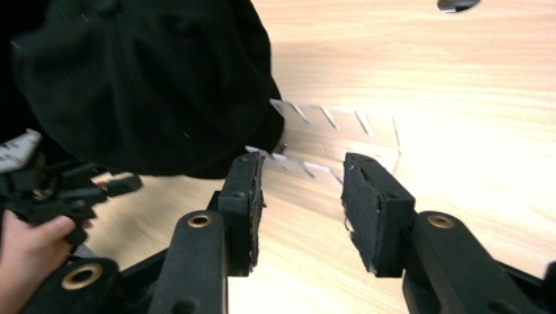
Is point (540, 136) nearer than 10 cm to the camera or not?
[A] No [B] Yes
[A] No
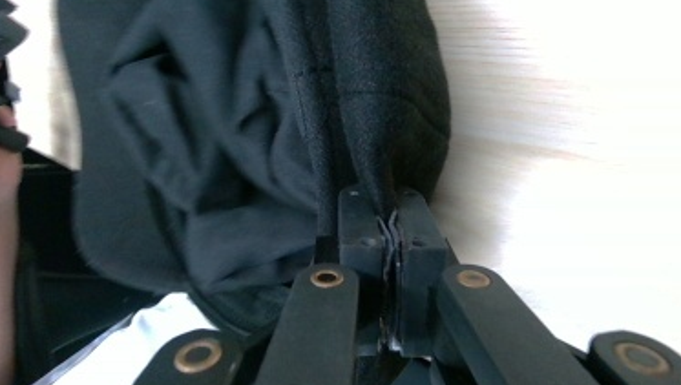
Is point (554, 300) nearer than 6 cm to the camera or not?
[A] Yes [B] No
[B] No
